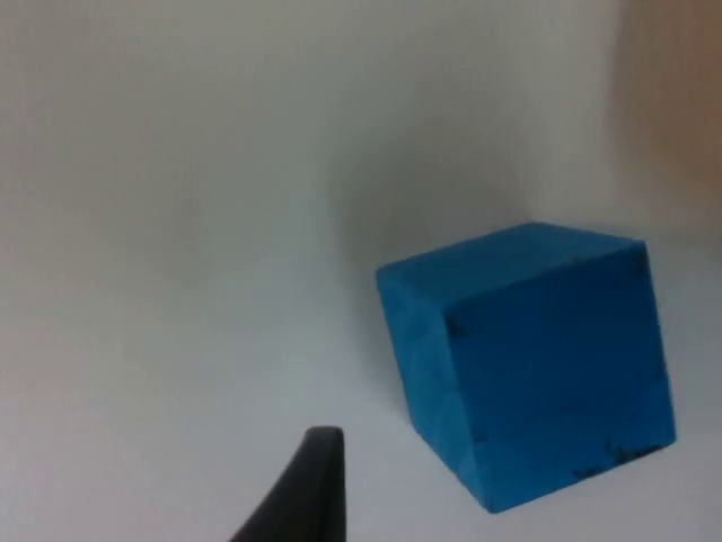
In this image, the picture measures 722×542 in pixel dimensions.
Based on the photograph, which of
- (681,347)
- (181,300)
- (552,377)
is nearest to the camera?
(552,377)

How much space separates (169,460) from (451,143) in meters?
0.112

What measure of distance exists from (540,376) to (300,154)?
0.268 ft

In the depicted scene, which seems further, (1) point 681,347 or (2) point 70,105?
(1) point 681,347

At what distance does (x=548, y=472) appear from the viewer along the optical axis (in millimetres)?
154

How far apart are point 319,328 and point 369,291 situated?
17 millimetres

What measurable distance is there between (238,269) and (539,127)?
0.093m

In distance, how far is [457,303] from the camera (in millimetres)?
144

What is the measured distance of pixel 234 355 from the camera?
181 mm

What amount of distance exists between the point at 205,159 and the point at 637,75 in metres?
0.126

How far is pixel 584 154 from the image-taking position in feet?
0.659

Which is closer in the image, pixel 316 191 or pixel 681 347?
pixel 316 191

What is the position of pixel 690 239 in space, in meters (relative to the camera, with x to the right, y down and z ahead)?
(0.100, -0.013, 0.215)

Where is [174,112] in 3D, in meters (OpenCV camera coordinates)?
(-0.046, -0.042, 0.169)

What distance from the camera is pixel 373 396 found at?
0.193m

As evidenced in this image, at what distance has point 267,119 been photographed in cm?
17.5

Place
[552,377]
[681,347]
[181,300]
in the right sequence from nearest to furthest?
[552,377]
[181,300]
[681,347]

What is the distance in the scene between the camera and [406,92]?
0.604 ft

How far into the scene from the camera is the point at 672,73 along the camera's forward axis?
0.205m

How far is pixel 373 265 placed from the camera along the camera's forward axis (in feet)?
0.617

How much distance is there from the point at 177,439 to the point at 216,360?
0.074 ft

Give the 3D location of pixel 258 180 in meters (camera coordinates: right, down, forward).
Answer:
(-0.027, -0.026, 0.176)
